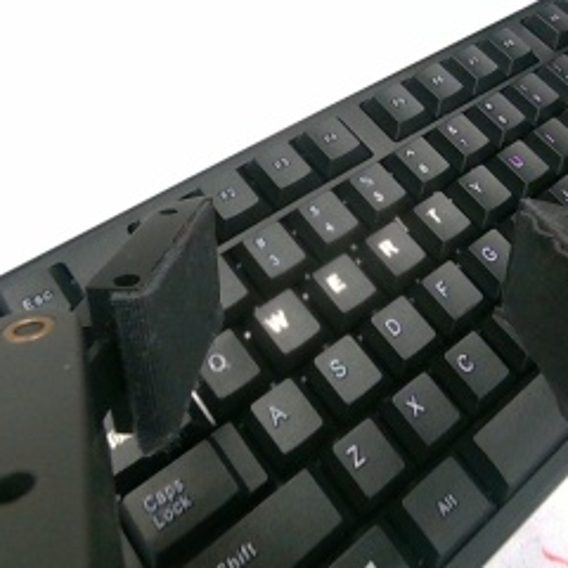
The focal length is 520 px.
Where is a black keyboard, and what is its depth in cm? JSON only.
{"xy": [379, 446], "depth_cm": 12.1}
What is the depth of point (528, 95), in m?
0.179
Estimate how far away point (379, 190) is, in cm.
15.3
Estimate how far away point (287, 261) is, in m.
0.138
